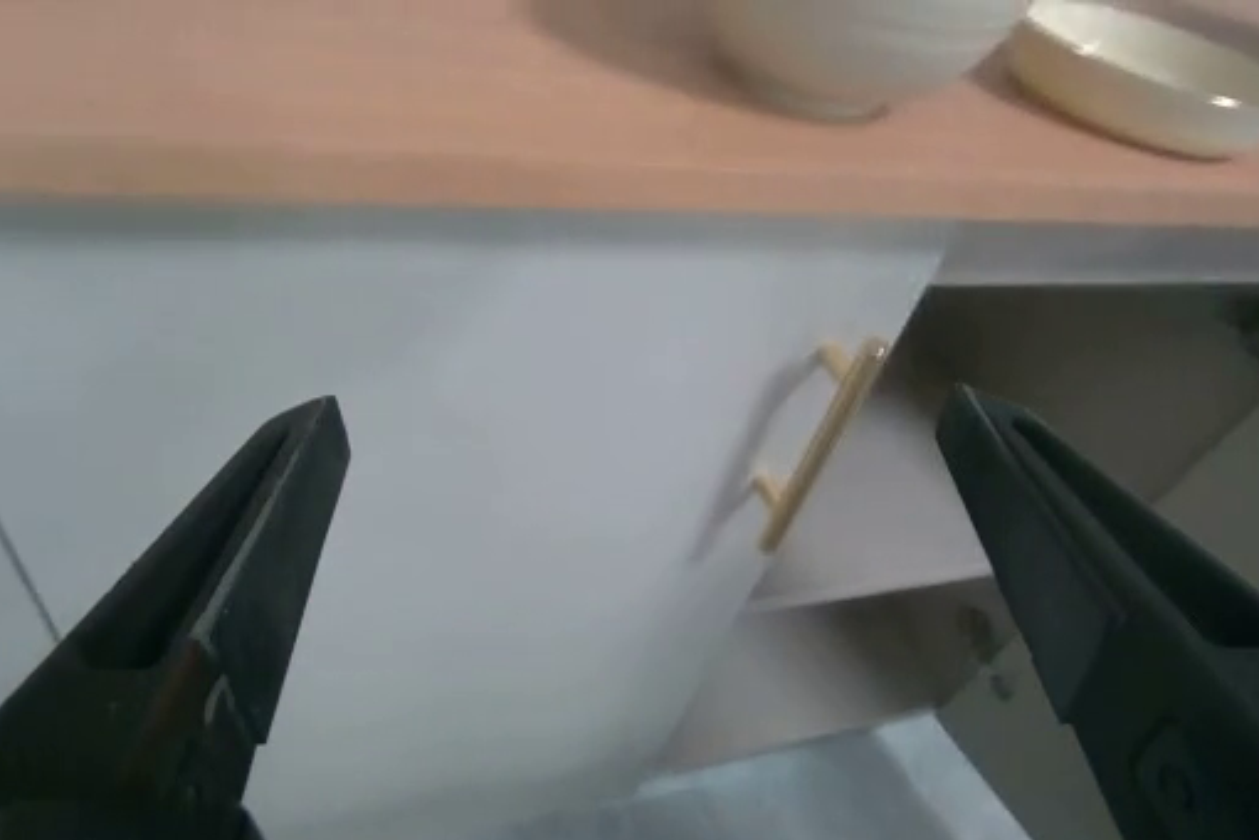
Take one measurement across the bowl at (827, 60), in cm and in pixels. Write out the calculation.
True size ≈ 9.4 cm
Edge pixels: (727, 60), (978, 60)
Size in pixels = 978 - 727 = 251 px
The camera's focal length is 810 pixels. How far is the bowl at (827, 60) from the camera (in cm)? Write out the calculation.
Distance from the camera = focal length × true size / size in pixels = 810 × 9.4 / 251 = 30.3 cm
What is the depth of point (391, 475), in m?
0.364
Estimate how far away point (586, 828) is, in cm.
87.7
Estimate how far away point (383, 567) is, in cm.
41.2
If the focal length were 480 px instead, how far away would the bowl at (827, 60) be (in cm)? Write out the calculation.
Distance from the camera = focal length × true size / size in pixels = 480 × 9.4 / 251 = 18.0 cm
